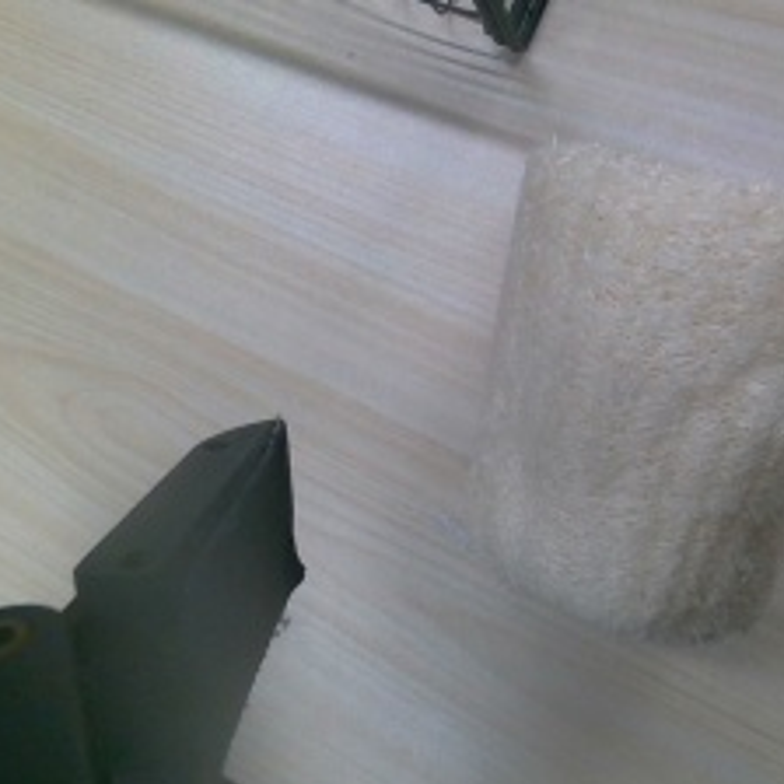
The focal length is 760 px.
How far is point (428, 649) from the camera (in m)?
0.195
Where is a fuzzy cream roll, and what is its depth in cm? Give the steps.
Position in the image: (698, 288)
Endpoints: (622, 630), (721, 179)
Size in the image = sqrt((721 - 622)^2 + (630 - 179)^2) = 462 px
Actual size ≈ 7.2 cm
Distance = focal length * actual size / size in the image = 760 * 7.2 / 462 = 11.8 cm
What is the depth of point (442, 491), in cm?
19.2
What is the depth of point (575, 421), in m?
0.122
